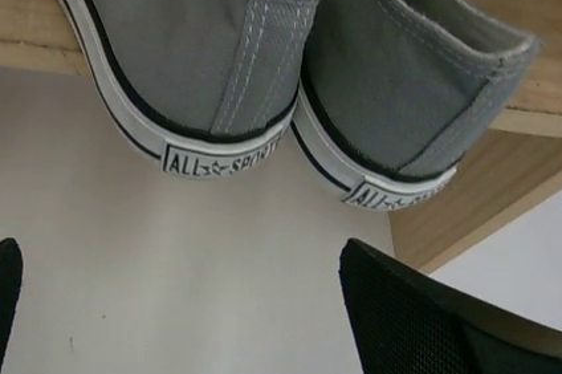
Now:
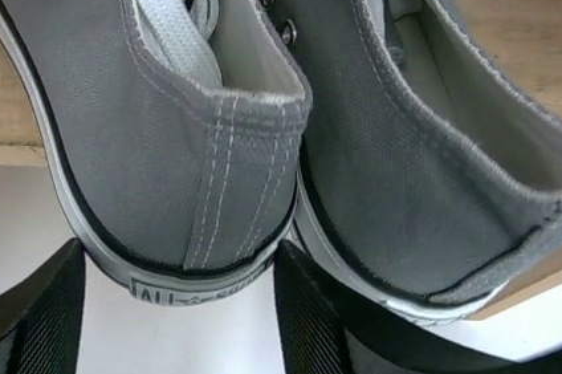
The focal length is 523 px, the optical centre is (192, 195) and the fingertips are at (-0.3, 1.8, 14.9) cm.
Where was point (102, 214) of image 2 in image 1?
[143, 89]
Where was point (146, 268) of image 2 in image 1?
[179, 133]
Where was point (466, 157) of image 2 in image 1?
[437, 37]
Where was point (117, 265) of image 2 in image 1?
[154, 134]
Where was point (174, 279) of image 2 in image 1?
[201, 143]
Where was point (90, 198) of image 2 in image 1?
[133, 78]
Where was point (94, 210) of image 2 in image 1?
[136, 88]
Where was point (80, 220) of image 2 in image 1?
[121, 100]
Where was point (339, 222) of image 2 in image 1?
[332, 109]
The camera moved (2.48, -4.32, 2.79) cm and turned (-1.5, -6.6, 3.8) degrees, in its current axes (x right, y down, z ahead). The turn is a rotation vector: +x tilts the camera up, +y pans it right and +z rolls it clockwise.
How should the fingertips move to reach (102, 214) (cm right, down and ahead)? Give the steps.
Match in image 1: (143, 89)
Lens distortion: small
Corrected for the turn = (143, 89) rotated by (1.5, 6.6, -3.8) degrees = (196, 77)
Shift in y = 77 - 214 = -137 px
Pixels from centre = 77 - 195 = -118 px
Depth = (focal length · move down - pixels from centre · move ahead) / shift = (523 · (-4.32) - (-118) · 2.79) / (-137) = (-2259.36 - (-329.22)) / (-137) = -1930.14 / (-137) = 14.1 cm
Right of the camera = (x - centre x) · depth / focal length = (102 - 192) · 14.1 / 523 = -2.4 cm
Down from the camera = (y - centre y) · depth / focal length = (214 - 195) · 14.1 / 523 = 0.5 cm
From the fingertips = (right, down, depth) - fingertips = (-2.4, 0.5, 14.1) - (-0.3, 1.8, 14.9) = (-2.1, -1.3, -0.8) cm
Is that point where the fingertips would close? maybe
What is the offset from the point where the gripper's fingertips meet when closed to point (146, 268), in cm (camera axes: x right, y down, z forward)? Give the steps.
Match in image 1: (179, 133)
Lens distortion: small
Corrected for the turn = (179, 133) rotated by (1.5, 6.6, -3.8) degrees = (235, 118)
Shift in y = 118 - 268 = -150 px
Pixels from centre = 118 - 195 = -77 px
Depth = (focal length · move down - pixels from centre · move ahead) / shift = (523 · (-4.32) - (-77) · 2.79) / (-150) = (-2259.36 - (-214.83)) / (-150) = -2044.53 / (-150) = 13.6 cm
Right of the camera = (x - centre x) · depth / focal length = (146 - 192) · 13.6 / 523 = -1.2 cm
Down from the camera = (y - centre y) · depth / focal length = (268 - 195) · 13.6 / 523 = 1.9 cm
From the fingertips = (right, down, depth) - fingertips = (-1.2, 1.9, 13.6) - (-0.3, 1.8, 14.9) = (-0.9, 0.1, -1.3) cm
Is that point where the fingertips would close? yes
